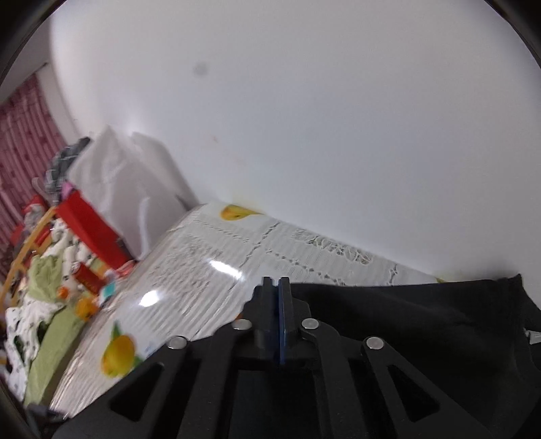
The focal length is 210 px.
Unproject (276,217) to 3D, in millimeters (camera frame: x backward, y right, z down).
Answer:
(-231, 5, -10)

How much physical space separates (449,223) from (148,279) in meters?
0.301

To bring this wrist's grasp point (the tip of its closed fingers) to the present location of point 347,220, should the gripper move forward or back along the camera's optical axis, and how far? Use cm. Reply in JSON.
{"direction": "forward", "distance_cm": 3.8}

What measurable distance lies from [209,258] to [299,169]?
132 millimetres

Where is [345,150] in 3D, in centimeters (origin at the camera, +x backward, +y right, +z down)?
(-12.4, 4.9, -5.1)

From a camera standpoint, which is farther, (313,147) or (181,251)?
(181,251)

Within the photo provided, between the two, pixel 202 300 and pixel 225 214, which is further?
pixel 225 214

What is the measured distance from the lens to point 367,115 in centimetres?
9.9

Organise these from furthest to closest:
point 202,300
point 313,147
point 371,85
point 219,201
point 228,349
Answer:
1. point 219,201
2. point 202,300
3. point 313,147
4. point 371,85
5. point 228,349

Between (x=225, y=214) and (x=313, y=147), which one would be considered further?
(x=225, y=214)

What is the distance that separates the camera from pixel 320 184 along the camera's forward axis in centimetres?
15.8

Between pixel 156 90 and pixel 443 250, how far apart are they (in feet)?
0.992

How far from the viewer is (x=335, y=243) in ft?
0.626

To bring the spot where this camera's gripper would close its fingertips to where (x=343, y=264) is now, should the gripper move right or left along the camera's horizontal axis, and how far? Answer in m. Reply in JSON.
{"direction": "right", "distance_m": 0.062}

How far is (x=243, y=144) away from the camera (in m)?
0.179

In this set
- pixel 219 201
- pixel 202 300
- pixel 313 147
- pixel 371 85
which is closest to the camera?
pixel 371 85

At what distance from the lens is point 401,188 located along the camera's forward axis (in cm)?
11.5

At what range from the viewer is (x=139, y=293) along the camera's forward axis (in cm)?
20.4

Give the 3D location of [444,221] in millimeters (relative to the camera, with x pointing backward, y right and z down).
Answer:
(-104, 117, -4)

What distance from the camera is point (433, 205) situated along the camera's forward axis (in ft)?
0.344

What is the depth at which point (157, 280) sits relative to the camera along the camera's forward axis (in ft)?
0.696

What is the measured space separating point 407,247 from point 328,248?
0.245 ft

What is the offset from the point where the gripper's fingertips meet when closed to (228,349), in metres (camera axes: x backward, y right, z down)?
(0.067, -0.016, 0.006)

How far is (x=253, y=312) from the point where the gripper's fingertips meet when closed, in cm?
4.1

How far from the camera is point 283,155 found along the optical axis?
16.1 cm

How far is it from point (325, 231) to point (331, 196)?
0.045 meters

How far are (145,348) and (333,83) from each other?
267 millimetres
